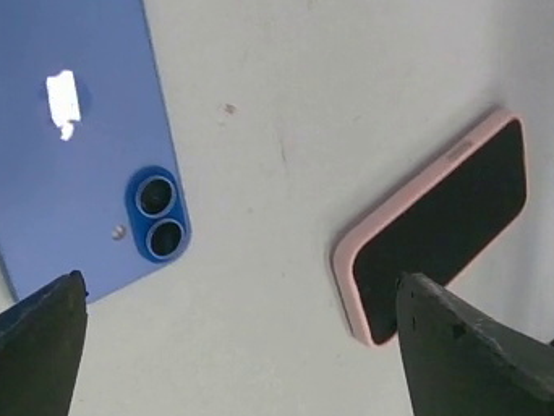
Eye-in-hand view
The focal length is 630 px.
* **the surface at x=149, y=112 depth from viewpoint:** 8.7 inches.
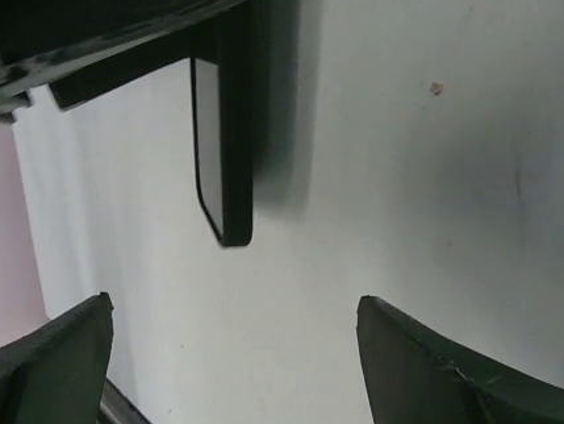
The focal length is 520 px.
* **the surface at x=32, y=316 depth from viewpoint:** 26.8 inches.
